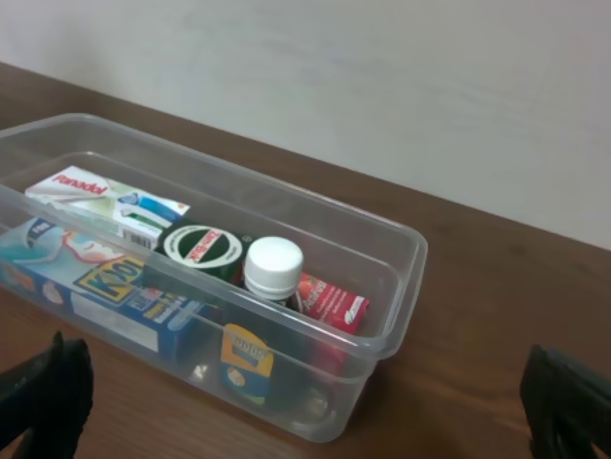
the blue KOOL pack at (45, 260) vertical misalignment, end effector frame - 7.6cm down
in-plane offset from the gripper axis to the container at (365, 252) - 4.3cm right / 8.9cm down
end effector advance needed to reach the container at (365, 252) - 21.6cm
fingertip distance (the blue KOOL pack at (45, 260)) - 26.2cm
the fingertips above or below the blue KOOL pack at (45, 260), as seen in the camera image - below
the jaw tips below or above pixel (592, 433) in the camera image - above
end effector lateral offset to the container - 4.3cm right
